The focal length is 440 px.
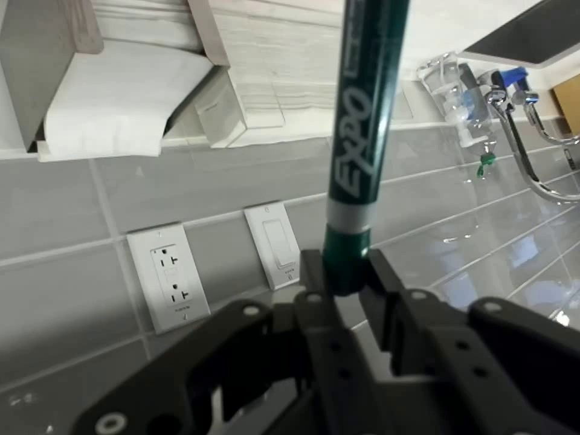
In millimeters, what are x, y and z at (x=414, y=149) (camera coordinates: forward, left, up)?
(922, -252, 139)

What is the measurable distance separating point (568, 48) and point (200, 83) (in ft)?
3.907

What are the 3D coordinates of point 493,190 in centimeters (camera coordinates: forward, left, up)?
(110.3, -49.0, 6.6)

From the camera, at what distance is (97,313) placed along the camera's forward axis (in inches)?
17.50

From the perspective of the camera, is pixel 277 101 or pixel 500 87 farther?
pixel 500 87

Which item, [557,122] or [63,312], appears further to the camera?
[557,122]

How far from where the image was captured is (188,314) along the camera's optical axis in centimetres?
50.8

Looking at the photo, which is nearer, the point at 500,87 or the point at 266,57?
the point at 266,57

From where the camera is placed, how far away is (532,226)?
1190 millimetres

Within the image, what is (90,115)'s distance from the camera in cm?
40.7

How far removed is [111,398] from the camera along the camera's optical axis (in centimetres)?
8.7

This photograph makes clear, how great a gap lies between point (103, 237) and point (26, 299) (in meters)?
0.097

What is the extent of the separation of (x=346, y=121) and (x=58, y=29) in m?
0.307

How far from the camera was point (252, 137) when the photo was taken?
1.837ft

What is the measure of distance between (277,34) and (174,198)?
245 mm

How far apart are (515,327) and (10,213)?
447mm

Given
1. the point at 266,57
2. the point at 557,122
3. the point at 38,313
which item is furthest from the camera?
the point at 557,122

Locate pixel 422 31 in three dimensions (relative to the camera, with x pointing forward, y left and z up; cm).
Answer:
(76.9, -22.2, 31.6)

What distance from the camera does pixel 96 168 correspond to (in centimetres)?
48.2

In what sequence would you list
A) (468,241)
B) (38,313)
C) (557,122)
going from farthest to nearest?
(557,122)
(468,241)
(38,313)

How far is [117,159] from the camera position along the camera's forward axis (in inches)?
19.71

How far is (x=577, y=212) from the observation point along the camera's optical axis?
56.58 inches

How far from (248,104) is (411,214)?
467mm
